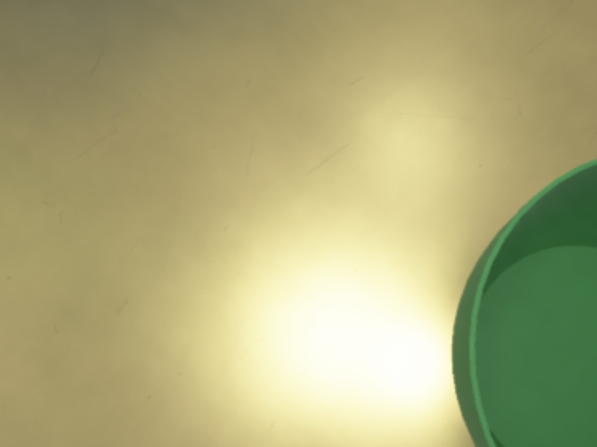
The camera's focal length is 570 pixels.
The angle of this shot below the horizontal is 75°.
